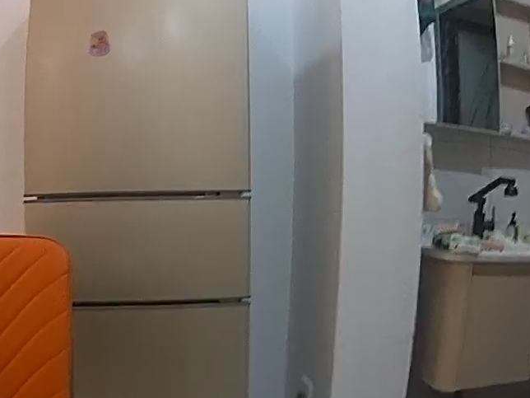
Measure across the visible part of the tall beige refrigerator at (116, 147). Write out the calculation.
True size ≈ 50.3 cm
Edges: (25, 147), (248, 147)
Apparent size = 248 - 25 = 223 px
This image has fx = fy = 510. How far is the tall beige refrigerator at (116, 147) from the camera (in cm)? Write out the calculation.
Distance = focal length * true size / apparent size = 510 * 50.3 / 223 = 115.0 cm
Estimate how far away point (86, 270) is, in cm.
111.6
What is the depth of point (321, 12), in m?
1.309
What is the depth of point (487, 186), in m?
1.549
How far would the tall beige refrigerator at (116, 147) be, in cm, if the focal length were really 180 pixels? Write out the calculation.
Distance = focal length * true size / apparent size = 180 * 50.3 / 223 = 40.6 cm
